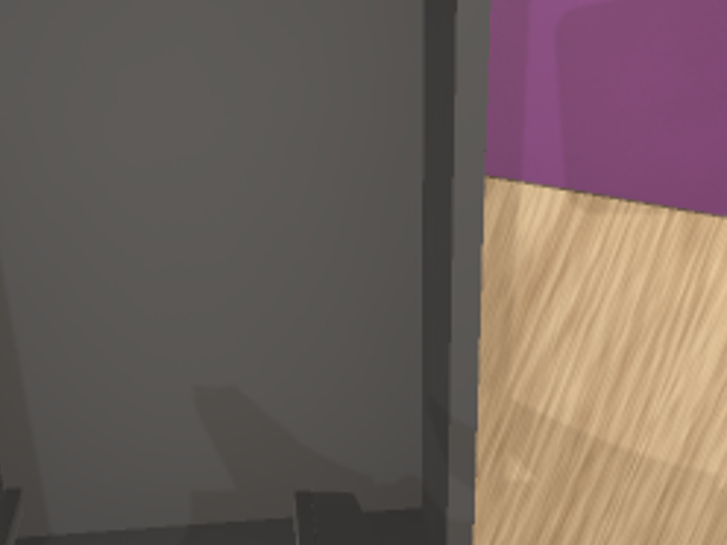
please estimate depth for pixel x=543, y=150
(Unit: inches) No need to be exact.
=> Around 8 in.
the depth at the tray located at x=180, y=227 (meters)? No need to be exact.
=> 0.19 m.
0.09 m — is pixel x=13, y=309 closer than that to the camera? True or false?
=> False
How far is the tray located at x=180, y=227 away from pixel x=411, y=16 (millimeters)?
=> approx 60 mm
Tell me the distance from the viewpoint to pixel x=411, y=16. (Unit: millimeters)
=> I'd say 180 mm.
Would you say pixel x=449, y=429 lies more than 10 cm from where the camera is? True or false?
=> True
